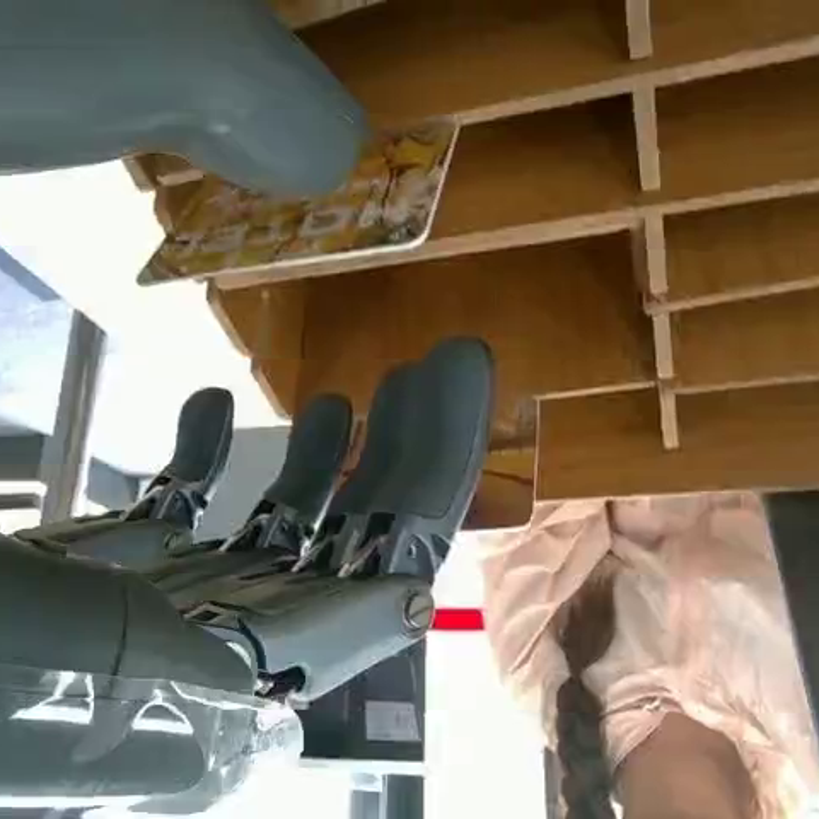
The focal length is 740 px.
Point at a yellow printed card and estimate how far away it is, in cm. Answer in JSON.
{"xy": [313, 212], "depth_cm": 13.3}
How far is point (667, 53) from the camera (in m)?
0.13
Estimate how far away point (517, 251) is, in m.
0.22
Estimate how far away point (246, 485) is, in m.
1.10
